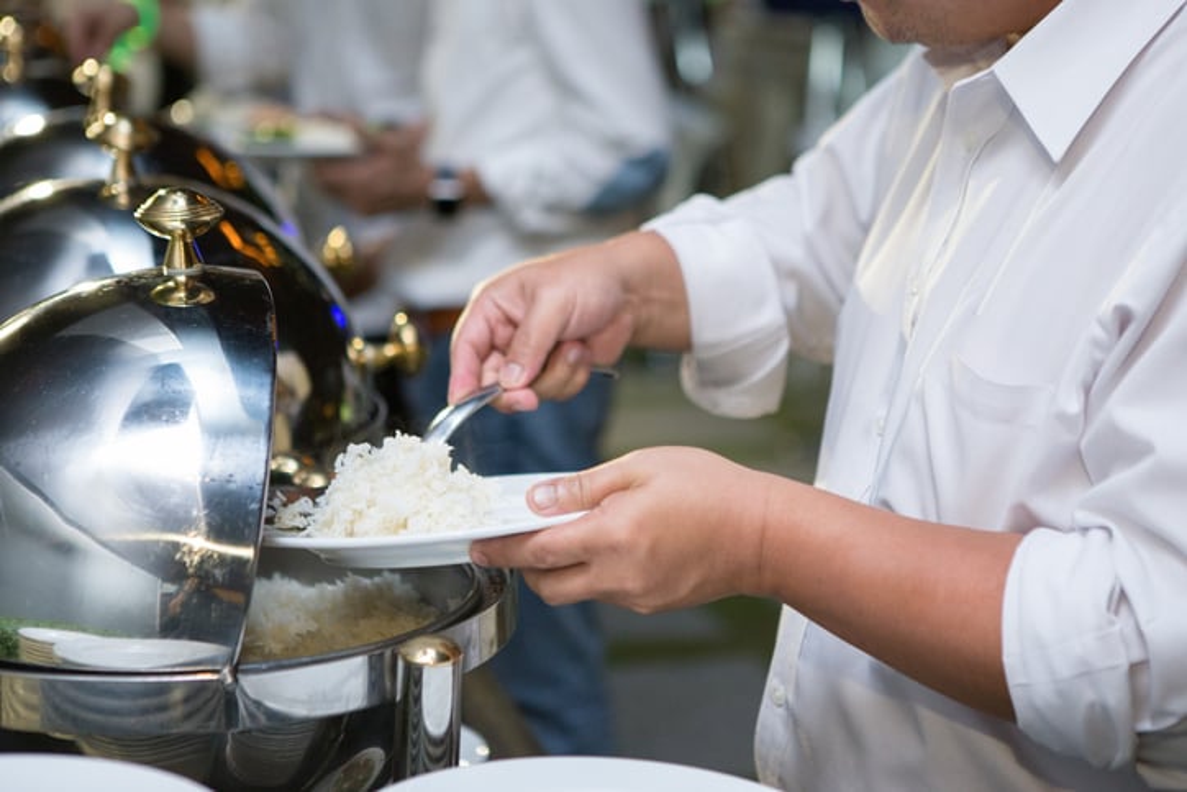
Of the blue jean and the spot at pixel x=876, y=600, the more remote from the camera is the blue jean.
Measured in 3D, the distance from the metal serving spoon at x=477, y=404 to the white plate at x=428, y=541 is 1.1 feet.
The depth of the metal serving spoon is 5.7 feet.
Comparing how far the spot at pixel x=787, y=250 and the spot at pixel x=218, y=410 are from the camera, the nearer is the spot at pixel x=218, y=410.
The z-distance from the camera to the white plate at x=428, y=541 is 4.7 feet.
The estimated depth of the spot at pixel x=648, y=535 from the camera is 4.8 feet.
